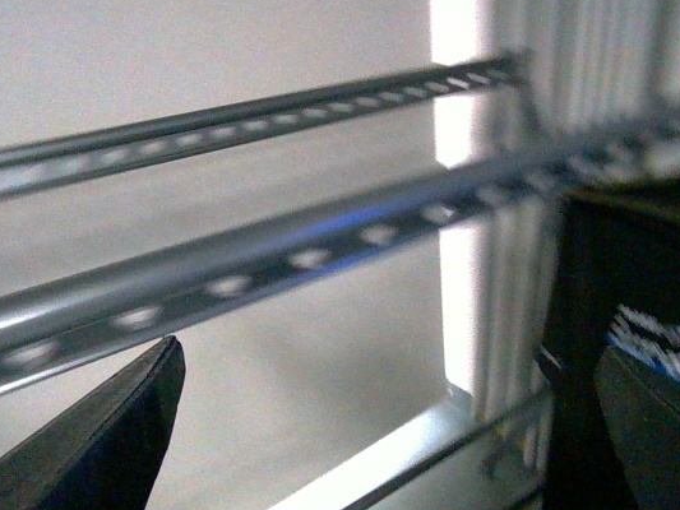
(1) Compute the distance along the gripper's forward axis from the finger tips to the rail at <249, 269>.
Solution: 7.8 in from the fingertips.
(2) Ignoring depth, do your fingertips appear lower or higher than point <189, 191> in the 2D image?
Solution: In the 2D image, the fingertips appear lower than point <189, 191>.
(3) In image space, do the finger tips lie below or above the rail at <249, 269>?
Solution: The finger tips appear below the rail at <249, 269> in the image.
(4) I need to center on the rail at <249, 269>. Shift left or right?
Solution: Left, I think.
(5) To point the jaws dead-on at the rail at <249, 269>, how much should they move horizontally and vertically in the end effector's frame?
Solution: The gripper should go 2.6 in left and 3.9 in down.
